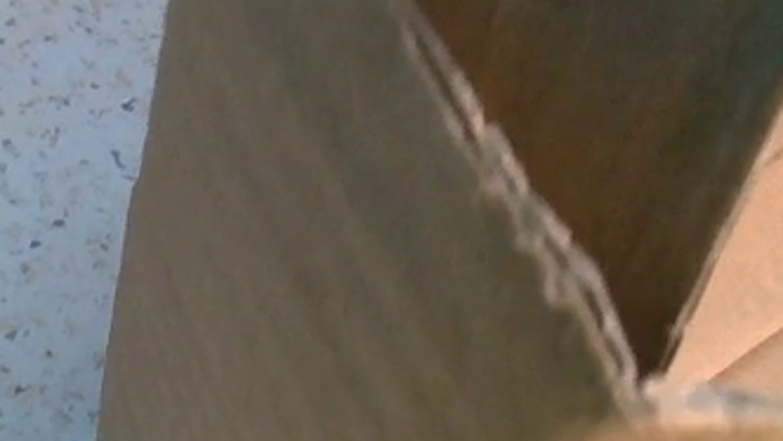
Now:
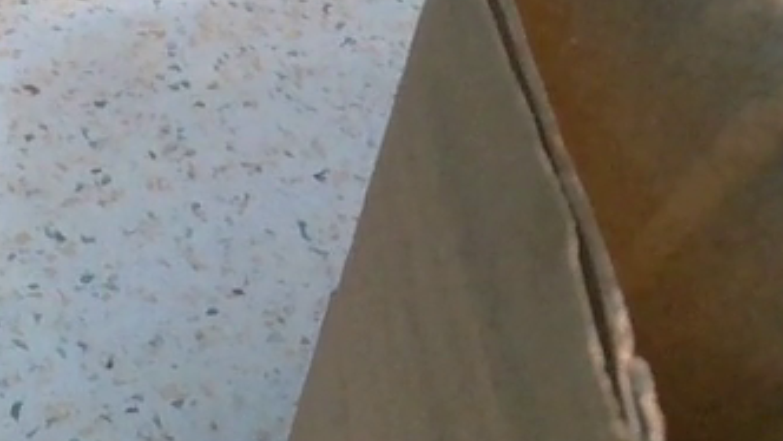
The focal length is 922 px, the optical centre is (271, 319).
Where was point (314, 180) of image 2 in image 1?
[122, 110]
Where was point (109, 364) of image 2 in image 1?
out of view
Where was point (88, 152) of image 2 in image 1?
out of view
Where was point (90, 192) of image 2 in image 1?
out of view
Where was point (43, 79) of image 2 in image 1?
out of view
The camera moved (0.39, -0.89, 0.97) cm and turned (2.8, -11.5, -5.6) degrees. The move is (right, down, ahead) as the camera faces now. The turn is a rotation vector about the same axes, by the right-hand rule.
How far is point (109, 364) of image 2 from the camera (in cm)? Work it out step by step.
In image 1: out of view, so can't triangulate
Estimated depth: about 21.5 cm
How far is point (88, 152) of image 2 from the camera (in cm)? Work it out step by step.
In image 1: out of view, so can't triangulate
Estimated depth: about 23.9 cm
